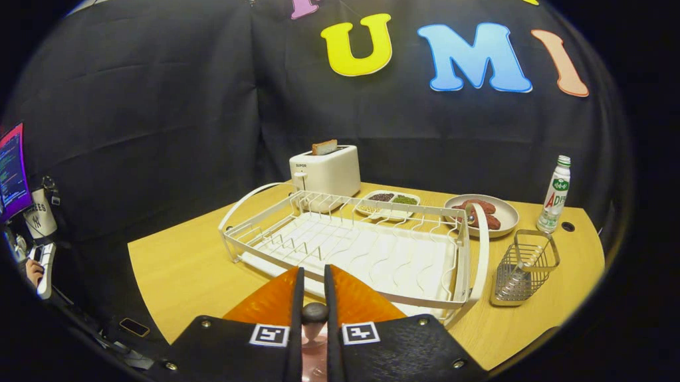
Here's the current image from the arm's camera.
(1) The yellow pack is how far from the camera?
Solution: not found
(2) Locate a white toaster with one point.
Solution: x=326, y=171
(3) Estimate how far from the lens point x=281, y=240 is.
Solution: about 17.2 inches
